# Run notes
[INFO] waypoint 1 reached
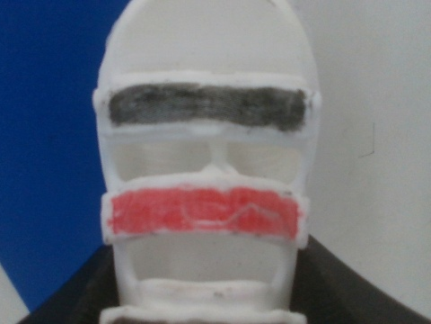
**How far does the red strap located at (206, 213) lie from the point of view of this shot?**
9.1 cm

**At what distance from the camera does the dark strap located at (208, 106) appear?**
9.3 cm

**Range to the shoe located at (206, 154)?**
9.6 cm

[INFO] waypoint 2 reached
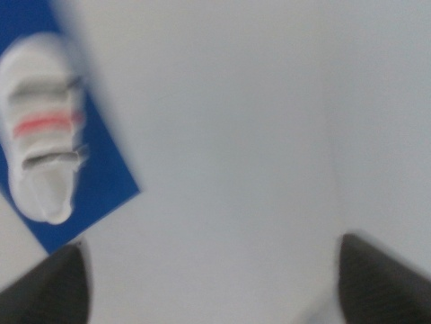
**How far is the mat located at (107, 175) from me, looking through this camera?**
37.5 cm

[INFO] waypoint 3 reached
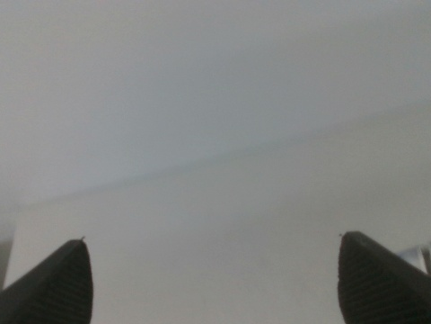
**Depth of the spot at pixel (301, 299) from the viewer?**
46.8 cm

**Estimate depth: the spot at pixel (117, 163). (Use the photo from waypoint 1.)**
10.1 cm

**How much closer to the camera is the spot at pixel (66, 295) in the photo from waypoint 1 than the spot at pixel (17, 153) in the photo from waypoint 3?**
51.5 cm

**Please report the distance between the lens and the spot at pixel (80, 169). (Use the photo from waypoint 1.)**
15.3 cm

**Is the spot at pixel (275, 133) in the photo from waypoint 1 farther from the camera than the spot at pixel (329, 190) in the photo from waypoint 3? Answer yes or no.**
No

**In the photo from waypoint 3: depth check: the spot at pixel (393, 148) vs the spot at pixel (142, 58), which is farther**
The spot at pixel (393, 148)

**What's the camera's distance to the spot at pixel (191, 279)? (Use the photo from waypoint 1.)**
9.7 cm

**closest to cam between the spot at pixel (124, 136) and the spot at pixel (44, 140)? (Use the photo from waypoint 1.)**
The spot at pixel (124, 136)

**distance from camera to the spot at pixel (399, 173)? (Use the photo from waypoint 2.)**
50.1 cm

